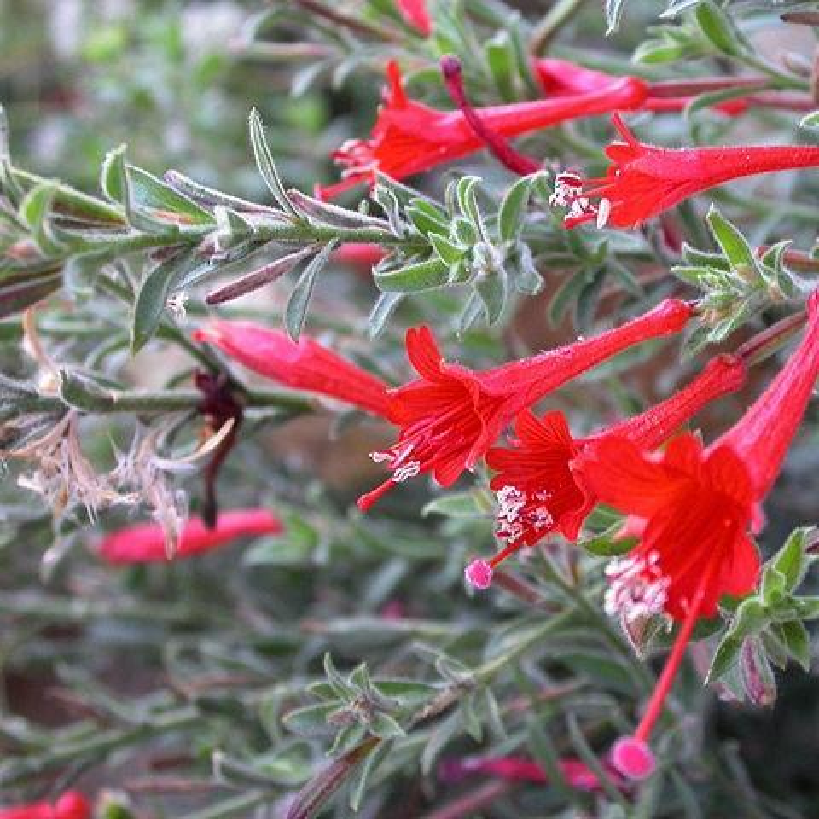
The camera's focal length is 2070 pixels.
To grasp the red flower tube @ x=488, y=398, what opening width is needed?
Looks like 1.1 centimetres.

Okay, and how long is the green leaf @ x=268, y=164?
Probably 1.0 centimetres.

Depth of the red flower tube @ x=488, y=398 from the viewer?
Its depth is about 18.4 centimetres.

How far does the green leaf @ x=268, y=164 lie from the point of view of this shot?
The camera is 18.3 centimetres from the green leaf @ x=268, y=164.

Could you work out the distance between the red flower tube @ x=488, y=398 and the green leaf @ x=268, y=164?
It's about 2.8 centimetres.

